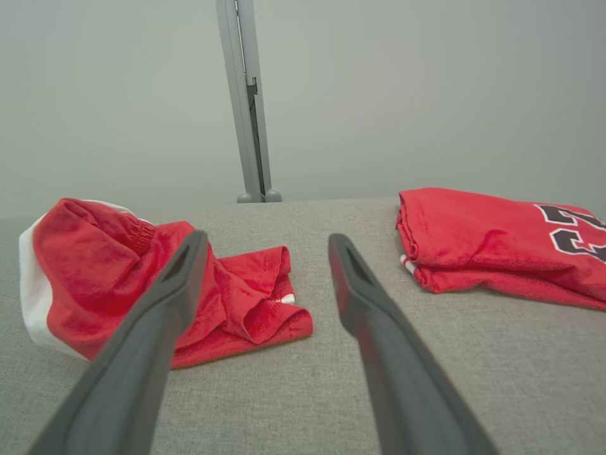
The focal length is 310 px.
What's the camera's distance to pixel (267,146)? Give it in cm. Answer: 67.7 centimetres
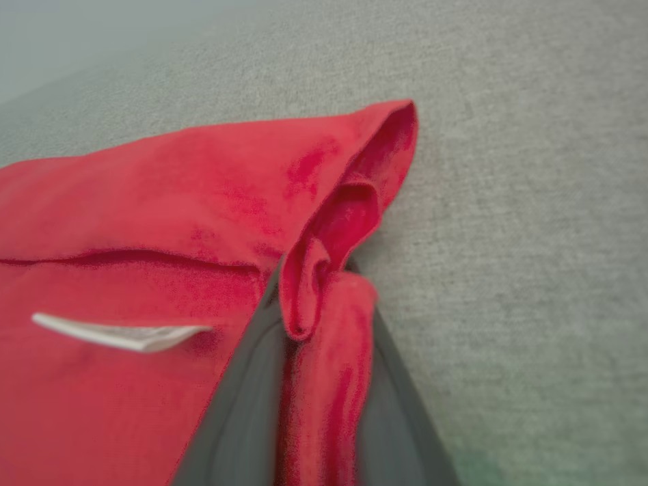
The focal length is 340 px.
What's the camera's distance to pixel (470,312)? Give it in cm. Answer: 8.1 centimetres
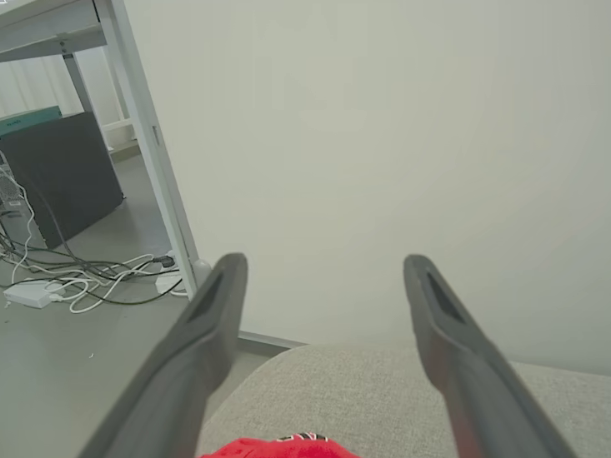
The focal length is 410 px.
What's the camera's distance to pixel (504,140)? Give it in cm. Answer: 45.6 centimetres
